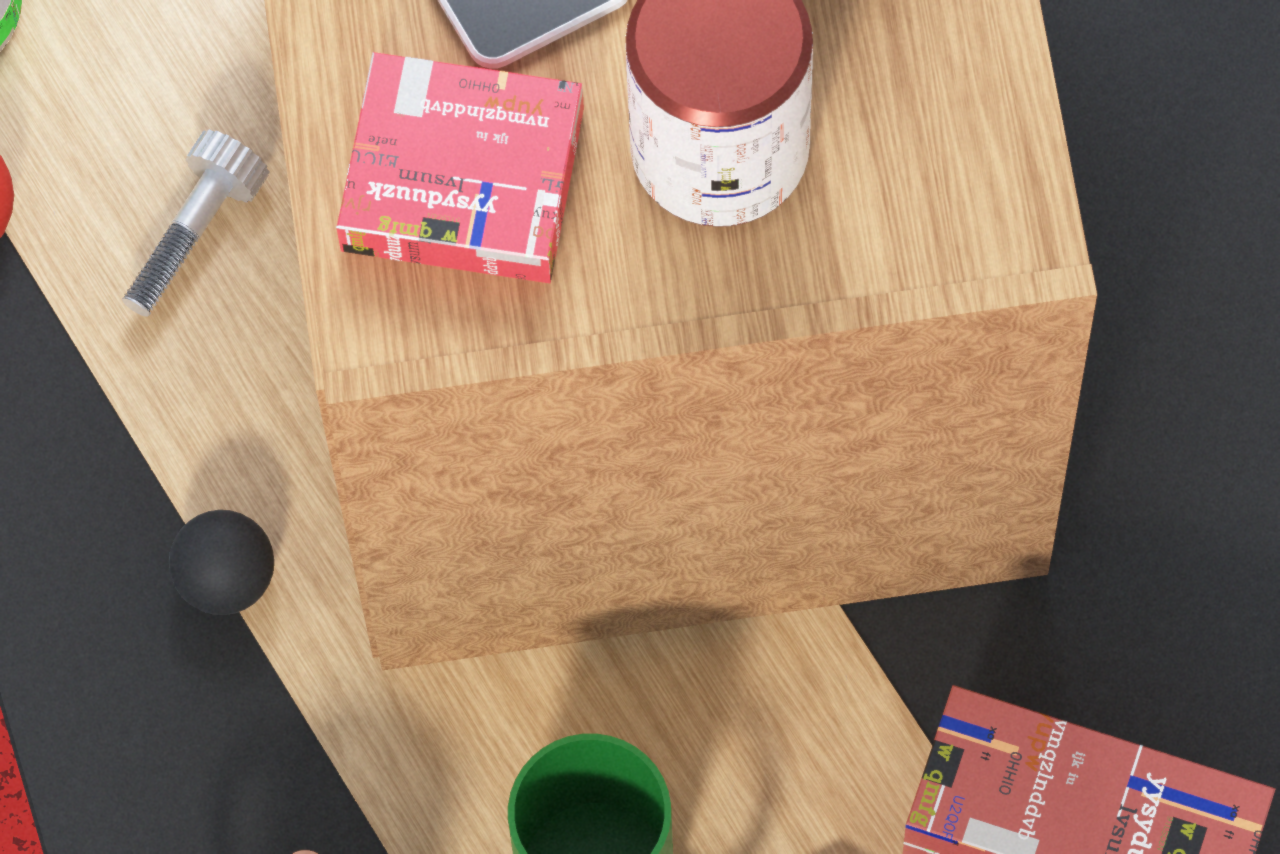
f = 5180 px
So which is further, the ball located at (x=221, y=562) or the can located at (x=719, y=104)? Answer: The ball.
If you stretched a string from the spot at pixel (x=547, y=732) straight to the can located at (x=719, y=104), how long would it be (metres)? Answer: About 0.48 metres.
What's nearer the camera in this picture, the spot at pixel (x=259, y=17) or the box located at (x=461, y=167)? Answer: The box located at (x=461, y=167).
